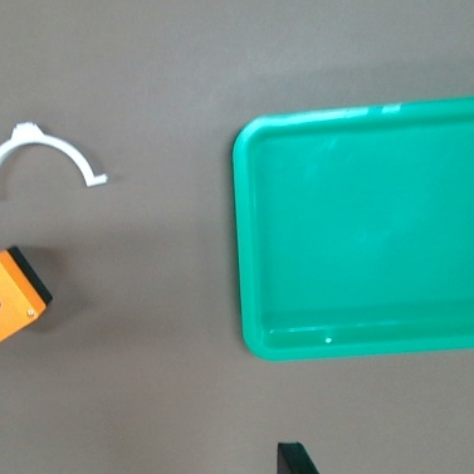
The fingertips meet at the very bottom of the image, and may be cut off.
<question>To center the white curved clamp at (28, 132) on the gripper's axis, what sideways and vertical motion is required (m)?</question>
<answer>left: 0.129; up: 0.168</answer>
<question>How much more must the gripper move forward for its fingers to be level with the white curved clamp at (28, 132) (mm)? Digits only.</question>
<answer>363</answer>
